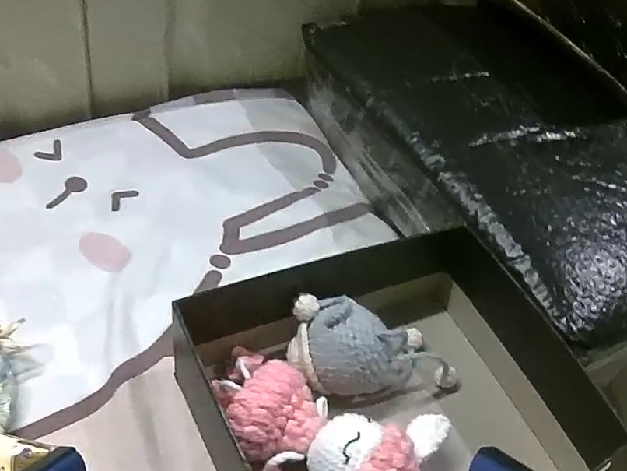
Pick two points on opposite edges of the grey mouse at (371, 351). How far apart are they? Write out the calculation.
Real size ≈ 9.7 cm
Endpoints: (290, 341), (444, 360)
Size in the image = √((444 − 290)² + (360 − 341)²) = 155 px
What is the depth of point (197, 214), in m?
0.427
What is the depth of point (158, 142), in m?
0.469
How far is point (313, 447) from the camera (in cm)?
29.5
